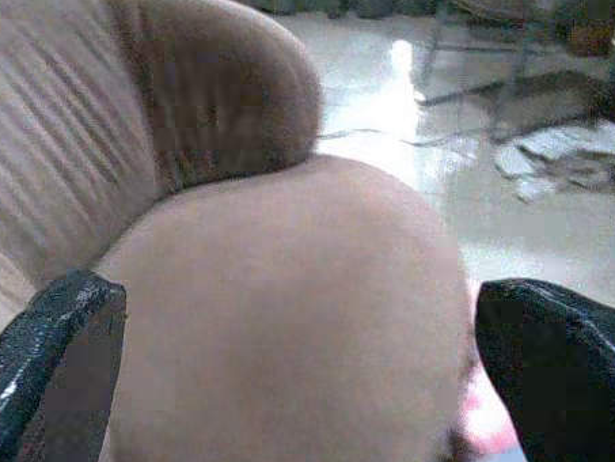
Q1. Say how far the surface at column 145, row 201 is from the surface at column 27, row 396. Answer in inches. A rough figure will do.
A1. 32 in

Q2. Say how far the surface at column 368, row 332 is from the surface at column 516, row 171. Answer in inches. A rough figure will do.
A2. 43 in

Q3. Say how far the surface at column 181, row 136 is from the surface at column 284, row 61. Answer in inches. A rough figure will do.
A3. 8 in

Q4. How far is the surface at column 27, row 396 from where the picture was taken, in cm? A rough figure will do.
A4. 6 cm

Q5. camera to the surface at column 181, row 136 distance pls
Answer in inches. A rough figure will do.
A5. 34 in

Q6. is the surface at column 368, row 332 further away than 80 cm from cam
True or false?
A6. False

